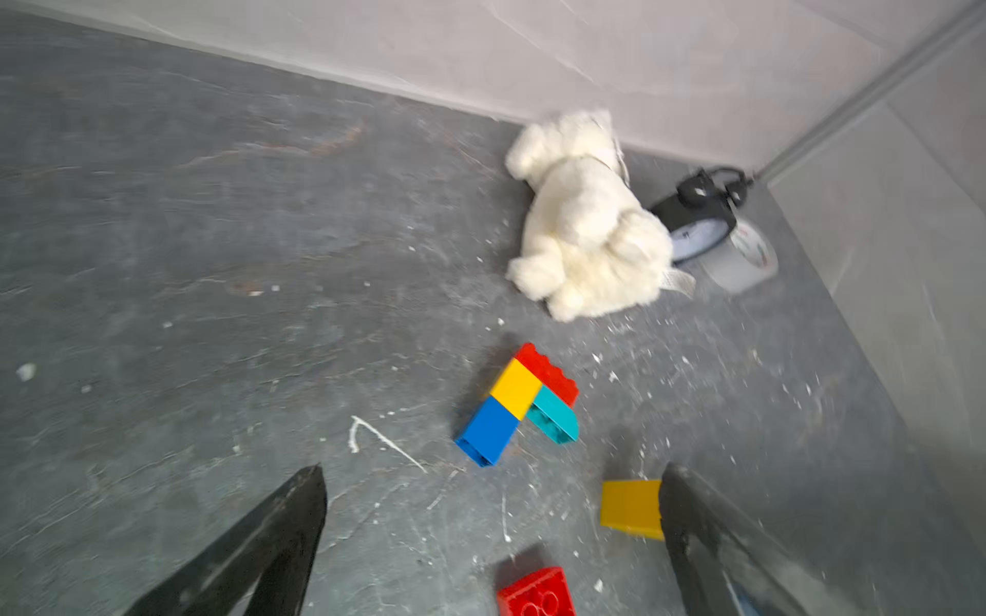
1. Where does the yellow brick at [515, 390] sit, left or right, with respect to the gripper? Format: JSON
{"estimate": "right"}
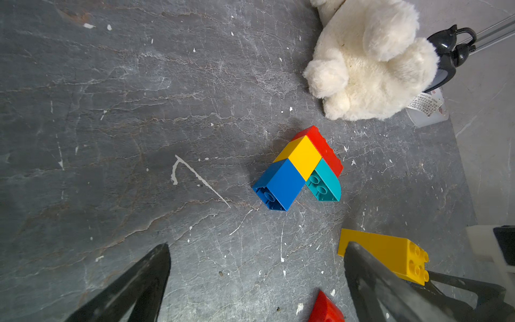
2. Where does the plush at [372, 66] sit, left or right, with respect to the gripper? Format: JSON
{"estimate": "right"}
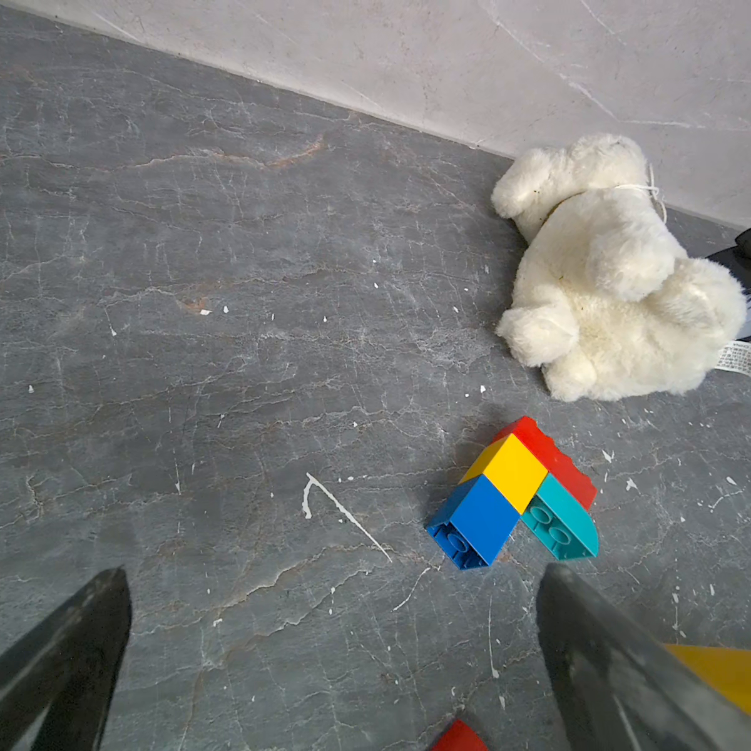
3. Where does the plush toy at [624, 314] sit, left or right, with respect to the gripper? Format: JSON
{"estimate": "right"}
